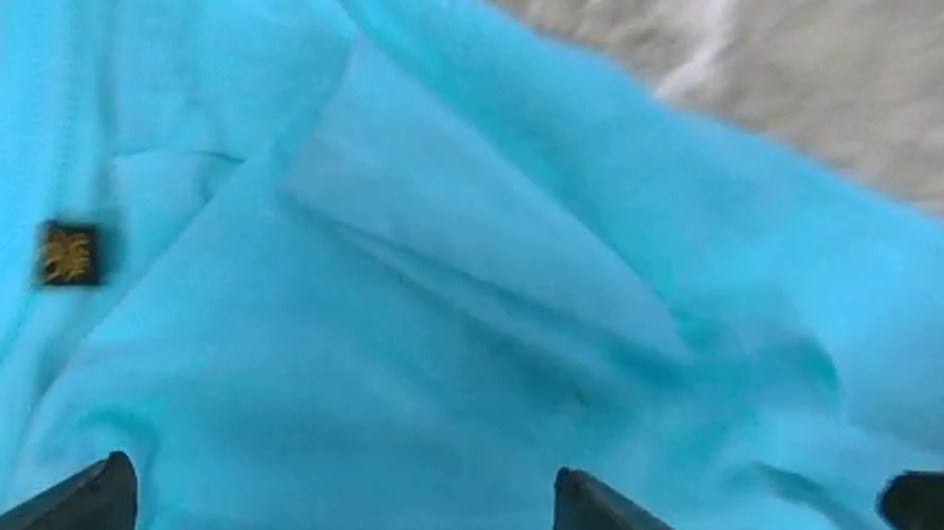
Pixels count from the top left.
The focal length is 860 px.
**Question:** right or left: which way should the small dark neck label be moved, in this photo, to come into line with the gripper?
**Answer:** right

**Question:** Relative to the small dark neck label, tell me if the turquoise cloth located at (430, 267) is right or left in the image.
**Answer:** right

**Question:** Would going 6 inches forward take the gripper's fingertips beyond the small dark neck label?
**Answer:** yes

